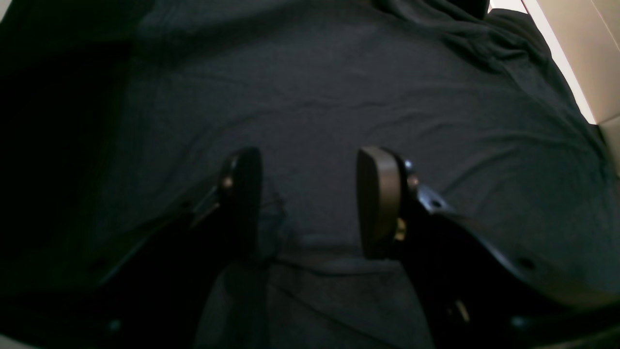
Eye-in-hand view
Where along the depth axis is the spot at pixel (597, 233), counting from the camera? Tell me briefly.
Roughly 37.3 cm.

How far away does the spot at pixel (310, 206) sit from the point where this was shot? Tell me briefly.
24.9 cm.

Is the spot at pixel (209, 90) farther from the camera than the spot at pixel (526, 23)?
no

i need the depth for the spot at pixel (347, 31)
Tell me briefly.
Roughly 34.0 cm from the viewpoint.

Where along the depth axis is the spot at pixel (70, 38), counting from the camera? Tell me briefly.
Approximately 21.8 cm.

